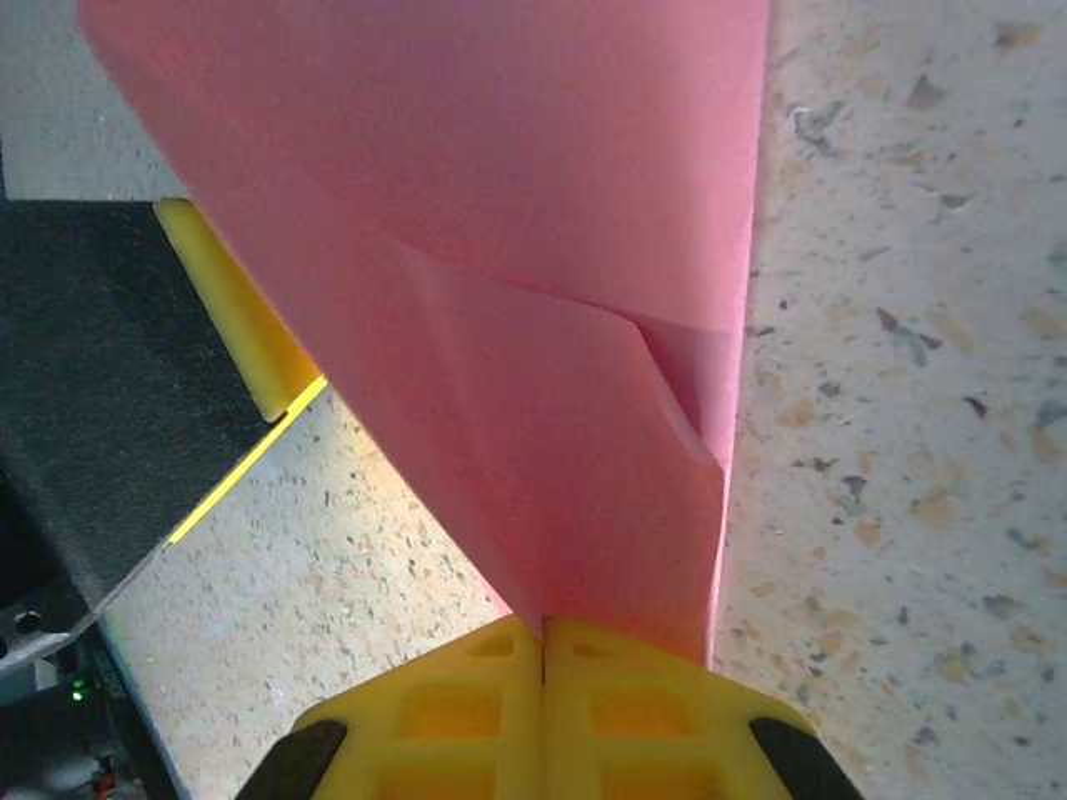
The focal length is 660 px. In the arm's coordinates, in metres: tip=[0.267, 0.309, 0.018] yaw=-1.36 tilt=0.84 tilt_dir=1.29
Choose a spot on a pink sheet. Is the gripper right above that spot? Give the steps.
Pink sheet: pixel (487, 199)
Where the gripper would land: (588, 628)
Error right in the picture: about -0.009 m
Error up in the picture: about 0.063 m
Picture right, in the arm's axes = (cos(yaw), sin(yaw)) = (cos(-1.36), sin(-1.36)) = (0.209, -0.978)
Picture up, in the arm's axes = (-sin(yaw), cos(yaw)) = (0.978, 0.209)
Move = error right * picture right + error up * picture up = -0.009 * (0.209, -0.978) + 0.063 * (0.978, 0.209) = (0.060, 0.022) m
Goal = tip + move = (0.267, 0.309) + (0.060, 0.022) = (0.327, 0.331) m
Length of the move = sqrt(0.060^2 + 0.022^2) = 0.064 m
Lined up (within 0.02 m)? 0.064 >= 0.02, so no
